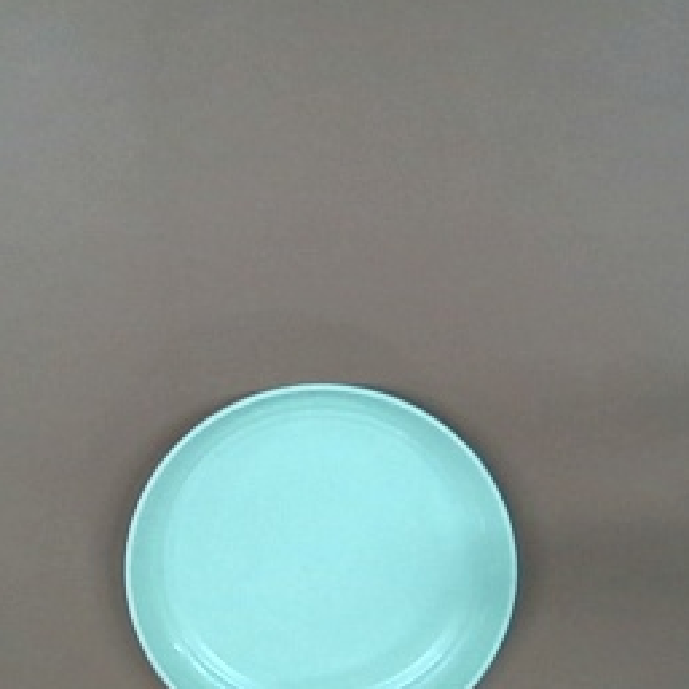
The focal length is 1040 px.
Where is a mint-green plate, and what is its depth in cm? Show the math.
Location: (317, 550)
Edges: (127, 569), (516, 569)
Apparent span = 516 - 127 = 389 px
Real span ≈ 19.8 cm
Distance from the camera = focal length * real span / apparent span = 1040 * 19.8 / 389 = 52.9 cm
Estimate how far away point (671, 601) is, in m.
0.554
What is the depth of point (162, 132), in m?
0.508
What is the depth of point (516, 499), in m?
0.544
